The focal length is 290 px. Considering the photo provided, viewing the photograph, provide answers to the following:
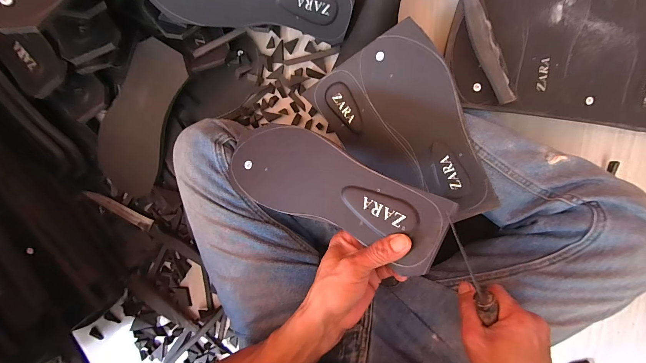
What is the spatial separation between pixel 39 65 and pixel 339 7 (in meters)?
0.43

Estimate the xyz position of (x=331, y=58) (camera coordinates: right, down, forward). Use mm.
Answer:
(14, -198, 461)

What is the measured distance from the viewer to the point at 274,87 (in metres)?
0.47

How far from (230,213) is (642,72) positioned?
0.61 metres

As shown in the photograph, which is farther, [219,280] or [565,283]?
[219,280]

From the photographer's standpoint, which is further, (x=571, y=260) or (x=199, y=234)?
(x=199, y=234)

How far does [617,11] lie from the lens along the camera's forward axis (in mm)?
401

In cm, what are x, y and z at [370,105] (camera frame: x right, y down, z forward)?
(6.7, -10.7, 40.0)

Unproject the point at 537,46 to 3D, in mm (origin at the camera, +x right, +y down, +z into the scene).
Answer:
(297, -187, 394)

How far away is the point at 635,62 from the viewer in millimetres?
408

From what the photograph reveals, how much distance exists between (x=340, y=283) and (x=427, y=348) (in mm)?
204

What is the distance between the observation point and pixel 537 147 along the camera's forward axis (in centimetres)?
35.3

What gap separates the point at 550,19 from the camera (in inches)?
15.54

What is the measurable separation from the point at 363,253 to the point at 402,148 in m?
0.19

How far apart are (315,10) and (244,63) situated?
0.14 metres

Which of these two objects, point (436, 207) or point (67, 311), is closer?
point (436, 207)

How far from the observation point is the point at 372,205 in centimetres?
28.5

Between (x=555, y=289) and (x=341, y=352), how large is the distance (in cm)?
25.4

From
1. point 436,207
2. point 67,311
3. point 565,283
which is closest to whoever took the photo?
point 436,207

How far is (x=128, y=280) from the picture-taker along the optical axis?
531 mm

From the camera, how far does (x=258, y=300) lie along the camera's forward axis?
387 millimetres

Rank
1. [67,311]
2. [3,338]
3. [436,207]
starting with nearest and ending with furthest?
[436,207]
[3,338]
[67,311]

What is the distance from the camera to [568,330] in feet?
1.08
